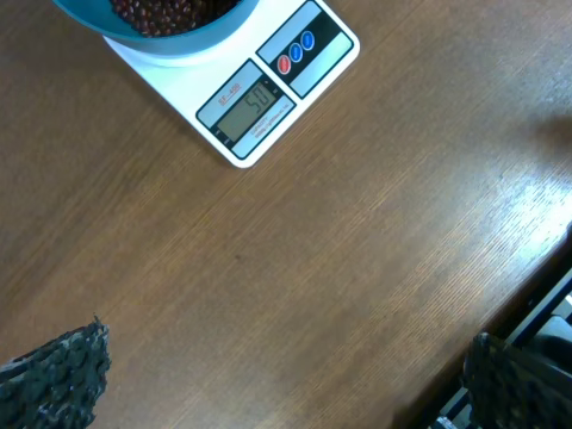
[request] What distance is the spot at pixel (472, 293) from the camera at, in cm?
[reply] Approximately 34.4 cm.
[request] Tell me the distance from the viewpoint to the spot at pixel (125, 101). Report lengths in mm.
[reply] Looks like 347 mm.
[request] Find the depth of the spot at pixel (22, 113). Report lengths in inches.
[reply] About 13.7 in from the camera.
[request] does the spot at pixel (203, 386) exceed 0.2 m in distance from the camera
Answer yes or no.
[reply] yes
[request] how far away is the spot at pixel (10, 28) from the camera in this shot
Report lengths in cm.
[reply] I'd estimate 34.9 cm.
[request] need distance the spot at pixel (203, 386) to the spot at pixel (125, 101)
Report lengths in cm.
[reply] About 26.2 cm.
